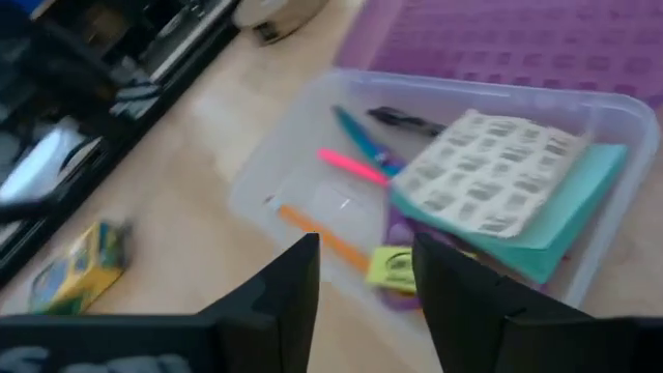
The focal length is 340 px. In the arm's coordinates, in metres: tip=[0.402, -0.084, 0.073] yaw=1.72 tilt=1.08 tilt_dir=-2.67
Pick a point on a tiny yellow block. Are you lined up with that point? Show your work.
Tiny yellow block: at (393, 268)
Going straight down, the gripper lands at: (438, 307)
Error right in the image ≈ -0.012 m
Error up in the image ≈ 0.014 m
Image right, in the arm's axes = (cos(yaw), sin(yaw)) = (cos(1.72), sin(1.72)) = (-0.149, 0.989)
Image up, in the arm's axes = (-sin(yaw), cos(yaw)) = (-0.989, -0.149)
Move = error right × image right + error up × image up = -0.012 × (-0.149, 0.989) + 0.014 × (-0.989, -0.149) = (-0.012, -0.014) m
Goal = tip + move = (0.402, -0.084) + (-0.012, -0.014) = (0.390, -0.098) m
Length of the move = √((-0.012)² + (-0.014)²) = 0.018 m
Lined up (within 0.02 m)? 0.018 < 0.02, so yes
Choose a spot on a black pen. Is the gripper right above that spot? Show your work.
Black pen: at (404, 120)
Going straight down, the gripper lands at: (438, 307)
Error right in the image ≈ 0.001 m
Error up in the image ≈ 0.124 m
Image right, in the arm's axes = (cos(yaw), sin(yaw)) = (cos(1.72), sin(1.72)) = (-0.149, 0.989)
Image up, in the arm's axes = (-sin(yaw), cos(yaw)) = (-0.989, -0.149)
Move = error right × image right + error up × image up = 0.001 × (-0.149, 0.989) + 0.124 × (-0.989, -0.149) = (-0.123, -0.017) m
Goal = tip + move = (0.402, -0.084) + (-0.123, -0.017) = (0.279, -0.101) m
Length of the move = √((-0.123)² + (-0.017)²) = 0.124 m
Lined up (within 0.02 m)? 0.124 ≥ 0.02, so no
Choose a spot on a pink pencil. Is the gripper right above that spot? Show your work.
Pink pencil: at (352, 167)
Going straight down, the gripper lands at: (438, 307)
Error right in the image ≈ -0.040 m
Error up in the image ≈ 0.100 m
Image right, in the arm's axes = (cos(yaw), sin(yaw)) = (cos(1.72), sin(1.72)) = (-0.149, 0.989)
Image up, in the arm's axes = (-sin(yaw), cos(yaw)) = (-0.989, -0.149)
Move = error right × image right + error up × image up = -0.040 × (-0.149, 0.989) + 0.100 × (-0.989, -0.149) = (-0.093, -0.054) m
Goal = tip + move = (0.402, -0.084) + (-0.093, -0.054) = (0.309, -0.138) m
Length of the move = √((-0.093)² + (-0.054)²) = 0.108 m
Lined up (within 0.02 m)? 0.108 ≥ 0.02, so no
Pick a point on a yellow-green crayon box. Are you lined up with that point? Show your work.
Yellow-green crayon box: at (84, 263)
Going straight down, the gripper lands at: (438, 307)
Error right in the image ≈ -0.321 m
Error up in the image ≈ 0.081 m
Image right, in the arm's axes = (cos(yaw), sin(yaw)) = (cos(1.72), sin(1.72)) = (-0.149, 0.989)
Image up, in the arm's axes = (-sin(yaw), cos(yaw)) = (-0.989, -0.149)
Move = error right × image right + error up × image up = -0.321 × (-0.149, 0.989) + 0.081 × (-0.989, -0.149) = (-0.032, -0.330) m
Goal = tip + move = (0.402, -0.084) + (-0.032, -0.330) = (0.370, -0.414) m
Length of the move = √((-0.032)² + (-0.330)²) = 0.332 m
Lined up (within 0.02 m)? 0.332 ≥ 0.02, so no
